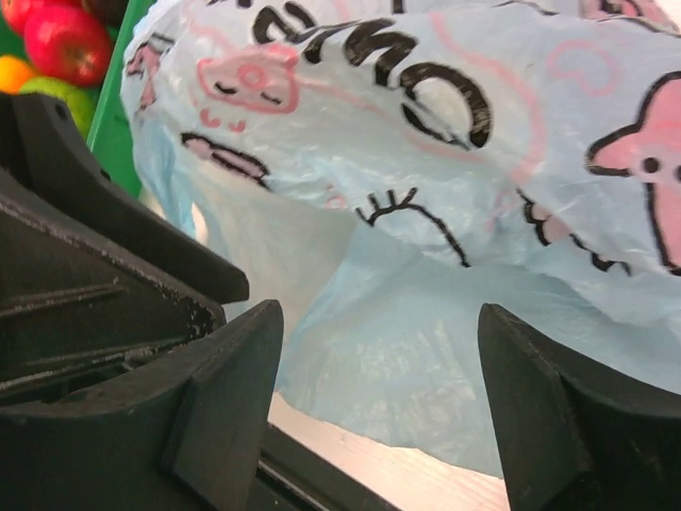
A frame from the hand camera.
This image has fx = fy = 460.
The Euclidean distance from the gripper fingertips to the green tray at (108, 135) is 36 centimetres.
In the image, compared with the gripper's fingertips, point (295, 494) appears lower.
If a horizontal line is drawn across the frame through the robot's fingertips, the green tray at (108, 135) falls above it.
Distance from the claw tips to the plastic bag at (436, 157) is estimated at 5 centimetres.
